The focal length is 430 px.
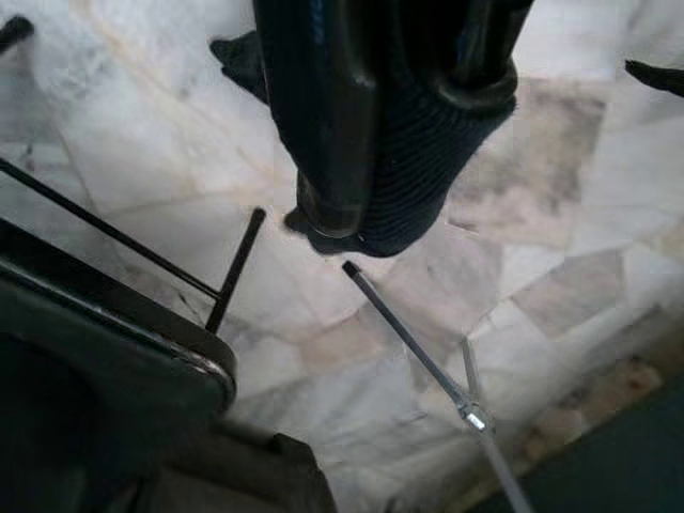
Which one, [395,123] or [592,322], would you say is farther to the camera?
[592,322]

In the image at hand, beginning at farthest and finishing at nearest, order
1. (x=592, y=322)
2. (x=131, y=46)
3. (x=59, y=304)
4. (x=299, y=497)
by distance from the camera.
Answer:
(x=592, y=322) > (x=299, y=497) > (x=131, y=46) > (x=59, y=304)

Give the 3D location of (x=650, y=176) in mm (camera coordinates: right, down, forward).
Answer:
(673, -195, 938)

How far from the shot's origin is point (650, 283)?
3.780 feet

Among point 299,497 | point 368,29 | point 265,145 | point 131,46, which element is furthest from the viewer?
point 299,497

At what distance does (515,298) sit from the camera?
1.065 m

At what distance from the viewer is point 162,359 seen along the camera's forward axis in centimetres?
38.5

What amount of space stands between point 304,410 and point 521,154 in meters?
0.800

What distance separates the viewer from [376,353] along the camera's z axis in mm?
1063

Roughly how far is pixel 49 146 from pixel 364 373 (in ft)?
2.664

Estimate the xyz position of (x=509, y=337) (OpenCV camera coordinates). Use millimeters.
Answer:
(443, 192, 1146)

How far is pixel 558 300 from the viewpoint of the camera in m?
1.108

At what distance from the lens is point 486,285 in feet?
3.339

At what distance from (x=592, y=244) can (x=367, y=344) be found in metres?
0.586

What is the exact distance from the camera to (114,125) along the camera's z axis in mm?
657

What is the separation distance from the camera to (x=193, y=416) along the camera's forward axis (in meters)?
0.436

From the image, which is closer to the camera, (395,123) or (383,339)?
(395,123)

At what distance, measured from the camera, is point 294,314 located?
3.072 feet

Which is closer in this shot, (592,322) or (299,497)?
(299,497)

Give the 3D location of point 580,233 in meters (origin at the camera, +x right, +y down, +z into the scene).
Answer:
(0.548, -0.074, 0.989)

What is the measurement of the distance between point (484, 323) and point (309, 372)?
1.502ft

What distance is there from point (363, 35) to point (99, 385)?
0.415 m

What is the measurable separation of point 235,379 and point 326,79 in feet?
1.360
